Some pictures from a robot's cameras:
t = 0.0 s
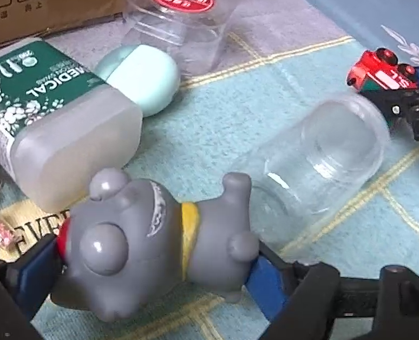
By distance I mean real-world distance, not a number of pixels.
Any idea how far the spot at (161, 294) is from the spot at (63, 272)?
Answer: 32 mm
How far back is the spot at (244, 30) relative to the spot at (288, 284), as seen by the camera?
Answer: 212 mm
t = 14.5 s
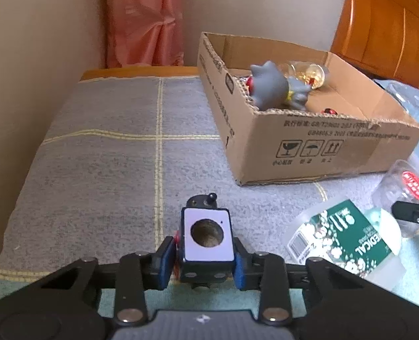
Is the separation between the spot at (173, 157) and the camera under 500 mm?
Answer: yes
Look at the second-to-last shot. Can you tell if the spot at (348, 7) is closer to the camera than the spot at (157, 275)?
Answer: no
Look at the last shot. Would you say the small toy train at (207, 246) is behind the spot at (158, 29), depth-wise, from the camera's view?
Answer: no
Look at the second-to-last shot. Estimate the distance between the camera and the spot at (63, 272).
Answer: 122 mm
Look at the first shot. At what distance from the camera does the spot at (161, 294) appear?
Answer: 125 mm
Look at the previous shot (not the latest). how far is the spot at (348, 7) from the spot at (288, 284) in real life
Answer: 700 mm
